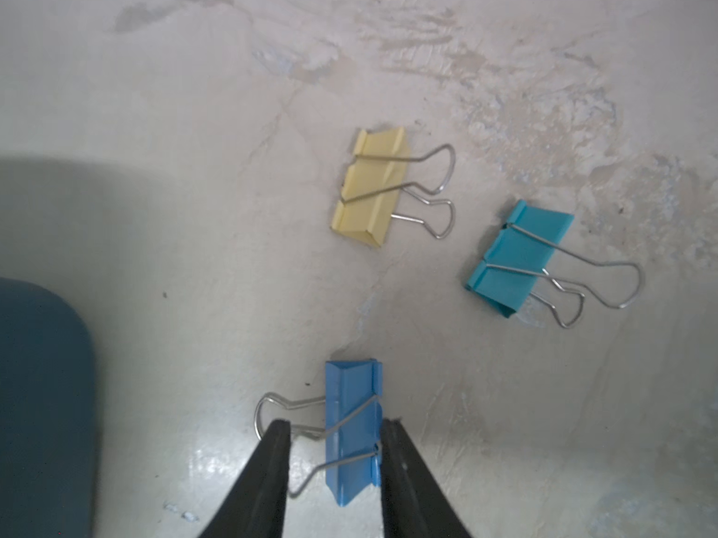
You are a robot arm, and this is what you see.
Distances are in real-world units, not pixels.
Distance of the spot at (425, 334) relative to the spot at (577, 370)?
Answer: 81 mm
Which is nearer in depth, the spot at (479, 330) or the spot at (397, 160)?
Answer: the spot at (397, 160)
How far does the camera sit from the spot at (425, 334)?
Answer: 163 mm
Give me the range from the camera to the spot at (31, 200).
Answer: 144 mm
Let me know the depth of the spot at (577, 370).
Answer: 171 mm
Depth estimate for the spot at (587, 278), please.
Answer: 176 mm
